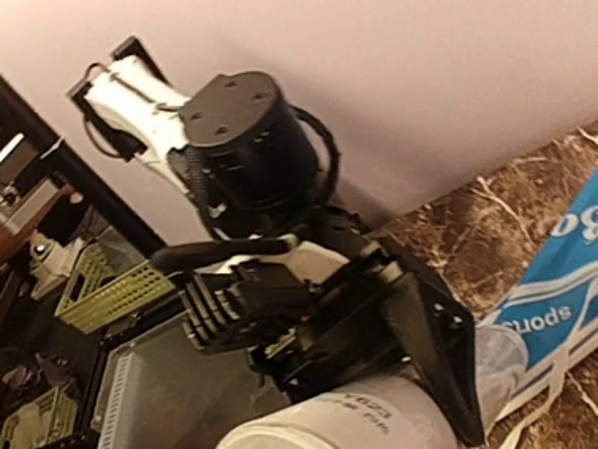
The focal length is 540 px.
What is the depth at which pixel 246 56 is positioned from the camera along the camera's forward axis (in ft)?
2.201

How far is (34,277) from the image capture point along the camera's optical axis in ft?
4.329

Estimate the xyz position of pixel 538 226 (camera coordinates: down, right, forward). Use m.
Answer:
(-0.001, 0.284, 0.603)

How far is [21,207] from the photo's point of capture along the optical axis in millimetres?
846

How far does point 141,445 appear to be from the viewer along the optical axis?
0.727 metres

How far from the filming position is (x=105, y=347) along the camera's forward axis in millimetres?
987

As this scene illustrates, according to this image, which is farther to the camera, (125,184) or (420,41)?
(125,184)

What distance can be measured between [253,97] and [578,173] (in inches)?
20.22

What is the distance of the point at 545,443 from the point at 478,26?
508 mm

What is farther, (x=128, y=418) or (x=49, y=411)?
(x=49, y=411)

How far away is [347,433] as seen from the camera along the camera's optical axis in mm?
156

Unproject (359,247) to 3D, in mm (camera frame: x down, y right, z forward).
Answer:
(12, 33, 295)

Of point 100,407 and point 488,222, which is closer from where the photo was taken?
point 488,222

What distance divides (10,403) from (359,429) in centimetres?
320.8

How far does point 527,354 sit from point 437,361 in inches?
12.33

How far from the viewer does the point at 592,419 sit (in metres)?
0.409

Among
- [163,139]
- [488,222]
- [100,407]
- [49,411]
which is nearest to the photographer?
[163,139]

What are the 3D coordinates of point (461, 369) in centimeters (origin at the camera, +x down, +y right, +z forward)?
(6.7, 7.6, 23.9)

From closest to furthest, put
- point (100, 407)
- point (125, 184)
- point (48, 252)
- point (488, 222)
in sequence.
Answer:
1. point (488, 222)
2. point (125, 184)
3. point (100, 407)
4. point (48, 252)

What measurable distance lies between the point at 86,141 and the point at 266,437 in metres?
0.677

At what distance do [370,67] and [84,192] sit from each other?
445mm

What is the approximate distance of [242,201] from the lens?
292mm

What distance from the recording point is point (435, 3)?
635 mm
